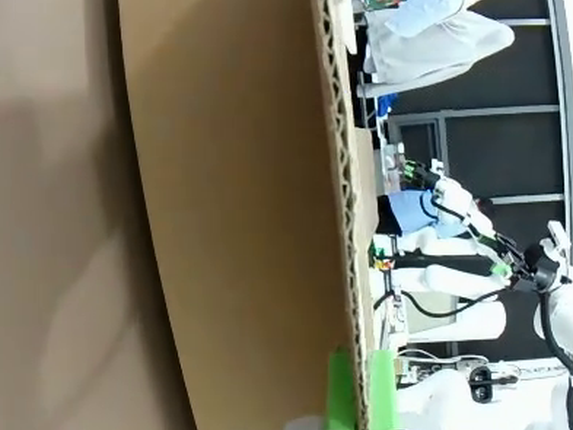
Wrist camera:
depth reading for the spot at pixel x=94, y=405 = 22.4 cm
the spot at pixel x=12, y=172 depth estimate = 18.9 cm
3D distance between the spot at pixel x=94, y=405 and the spot at pixel x=327, y=334 = 11.5 cm
dist the spot at pixel x=63, y=228 to the spot at pixel x=448, y=197 = 226.4 cm
the spot at pixel x=327, y=334 depth (from camera) = 24.1 cm
extra camera distance the spot at pixel x=448, y=197 compared to the spot at pixel x=63, y=228 = 210.5 cm
the spot at pixel x=200, y=334 depth (from camera) = 26.4 cm
lens-to-spot at pixel x=290, y=245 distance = 23.7 cm
